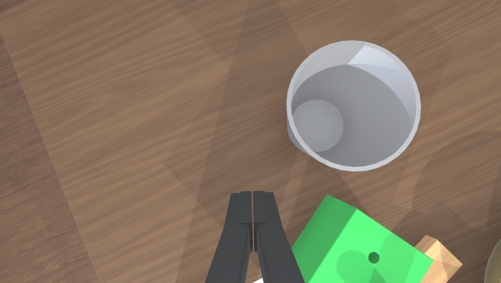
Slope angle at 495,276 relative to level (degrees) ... 81
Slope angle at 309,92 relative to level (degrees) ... 82
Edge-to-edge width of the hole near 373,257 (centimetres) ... 0.8
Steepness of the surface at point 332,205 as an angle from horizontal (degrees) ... 90
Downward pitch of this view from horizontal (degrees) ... 85
